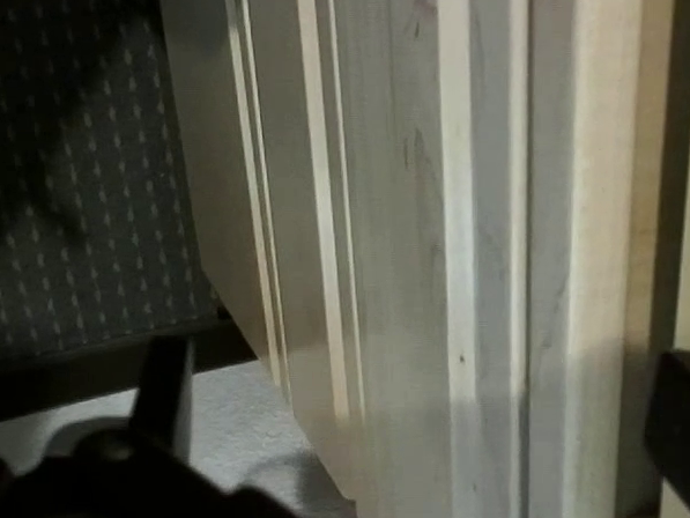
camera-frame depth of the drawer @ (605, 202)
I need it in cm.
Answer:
Approx. 22.7 cm.
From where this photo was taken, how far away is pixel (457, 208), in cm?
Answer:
Approx. 28.8 cm.
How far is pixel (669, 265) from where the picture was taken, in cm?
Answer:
Approx. 23.1 cm.
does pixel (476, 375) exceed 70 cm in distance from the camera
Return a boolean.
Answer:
False
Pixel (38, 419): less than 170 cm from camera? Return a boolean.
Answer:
True
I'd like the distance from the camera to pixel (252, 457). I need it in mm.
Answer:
Approx. 744 mm.
